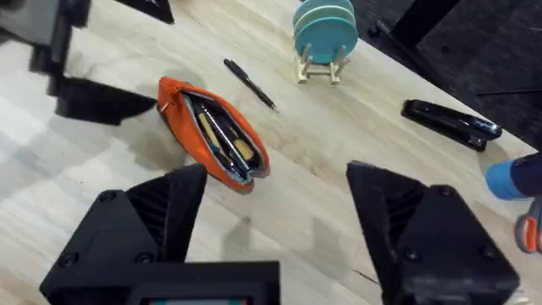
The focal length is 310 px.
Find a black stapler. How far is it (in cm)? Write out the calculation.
Location: (448, 124)
Edges: (406, 100), (491, 139)
Size in the image = √((491 - 406)² + (139 - 100)²) = 94 px
Physical size ≈ 17.2 cm
Distance = focal length × physical size / size in the image = 310 × 17.2 / 94 = 56.7 cm
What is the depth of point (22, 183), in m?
0.49
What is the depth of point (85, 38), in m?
0.57
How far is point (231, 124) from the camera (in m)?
0.53
